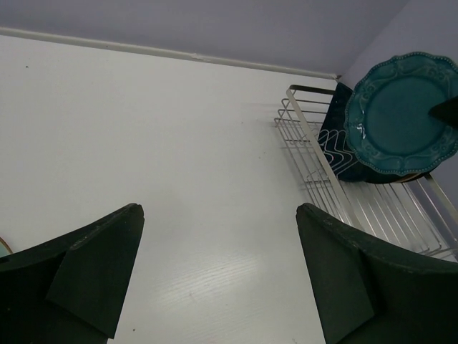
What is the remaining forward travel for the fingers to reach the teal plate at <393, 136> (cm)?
about 26.5 cm

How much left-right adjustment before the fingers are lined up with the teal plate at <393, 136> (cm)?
right by 28.2 cm

